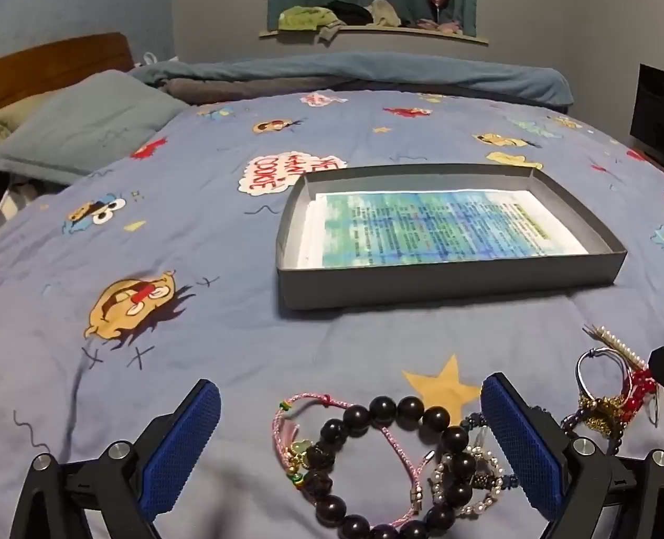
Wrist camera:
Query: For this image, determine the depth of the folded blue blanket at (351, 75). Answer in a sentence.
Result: The folded blue blanket at (351, 75) appears at a camera distance of 104.0 centimeters.
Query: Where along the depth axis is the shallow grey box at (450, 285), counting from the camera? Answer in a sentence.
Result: From the look of it, the shallow grey box at (450, 285) is 21.2 centimeters from the camera.
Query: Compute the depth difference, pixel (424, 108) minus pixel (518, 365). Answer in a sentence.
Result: The distance from the camera to pixel (424, 108) exceeds that to pixel (518, 365) by 62.3 centimeters.
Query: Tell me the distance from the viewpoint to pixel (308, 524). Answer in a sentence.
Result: The photo places pixel (308, 524) at a depth of 12.1 centimeters.
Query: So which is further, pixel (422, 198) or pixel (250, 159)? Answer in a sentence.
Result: In terms of distance to the camera, between pixel (422, 198) and pixel (250, 159) the larger belongs to pixel (250, 159).
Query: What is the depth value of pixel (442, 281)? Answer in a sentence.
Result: The distance between the lens and pixel (442, 281) is 20.9 centimeters.
